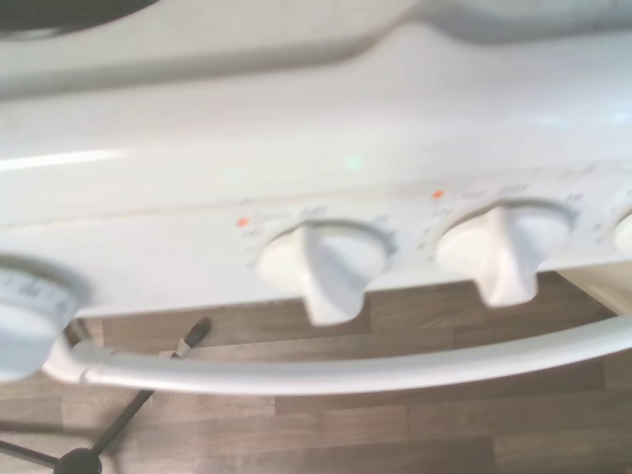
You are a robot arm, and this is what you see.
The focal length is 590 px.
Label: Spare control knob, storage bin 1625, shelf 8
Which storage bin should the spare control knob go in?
The spare control knob should go in storage bin 1625.
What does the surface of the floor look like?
It has a streaky wood-grain look laid out in planks.
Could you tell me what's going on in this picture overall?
This is a slightly blurry look down at the front of a white stove, with a row of control knobs and a long curved bar handle. Below it is a brownish-grey floor, where part of a thin, dark, leg-like object shows at the lower left. A bit of a dark round shape is visible on top of the stove at the upper left.
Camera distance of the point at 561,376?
About 1120 mm
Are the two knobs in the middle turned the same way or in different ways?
Roughly the same way
